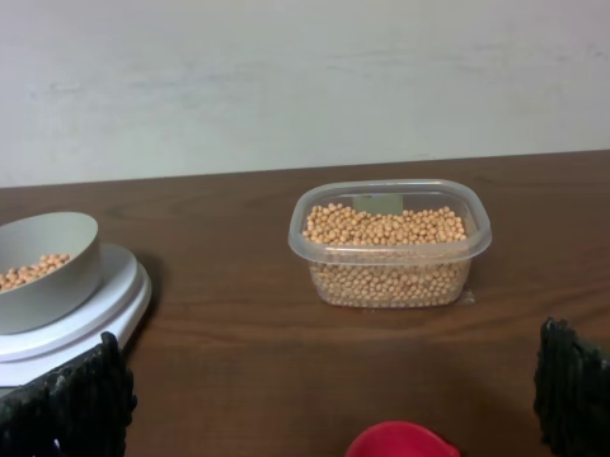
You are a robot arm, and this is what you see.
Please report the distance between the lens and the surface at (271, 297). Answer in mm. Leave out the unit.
380
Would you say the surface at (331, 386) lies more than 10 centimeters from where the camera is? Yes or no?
Yes.
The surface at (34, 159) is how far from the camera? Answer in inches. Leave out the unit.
25.9
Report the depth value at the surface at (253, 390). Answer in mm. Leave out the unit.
296
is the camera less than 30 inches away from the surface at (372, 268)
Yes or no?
Yes.
